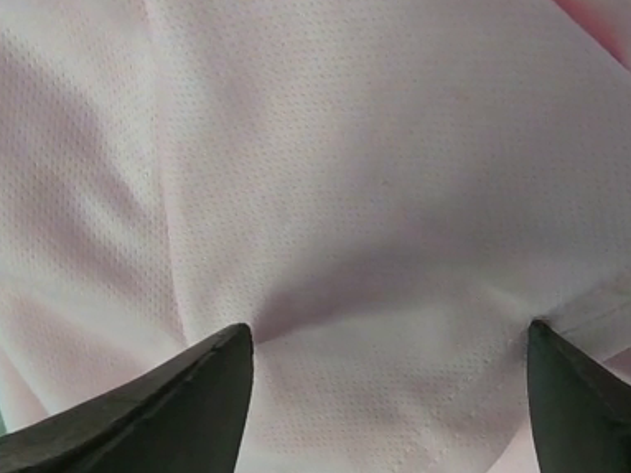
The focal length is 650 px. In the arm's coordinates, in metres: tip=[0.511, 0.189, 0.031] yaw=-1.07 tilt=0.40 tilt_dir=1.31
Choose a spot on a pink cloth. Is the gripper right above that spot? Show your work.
Pink cloth: at (376, 114)
Going straight down, the gripper lands at: (387, 339)
Error right in the image ≈ -0.003 m
Error up in the image ≈ 0.053 m
Image right, in the arm's axes = (cos(yaw), sin(yaw)) = (cos(-1.07), sin(-1.07)) = (0.480, -0.877)
Image up, in the arm's axes = (-sin(yaw), cos(yaw)) = (0.877, 0.480)
Move = error right · image right + error up · image up = -0.003 · (0.480, -0.877) + 0.053 · (0.877, 0.480) = (0.045, 0.028) m
New position = tip + move = (0.511, 0.189) + (0.045, 0.028) = (0.556, 0.217) m
Length of the move = √(0.045² + 0.028²) = 0.053 m
Lined up (within 0.02 m)? 0.053 ≥ 0.02, so no
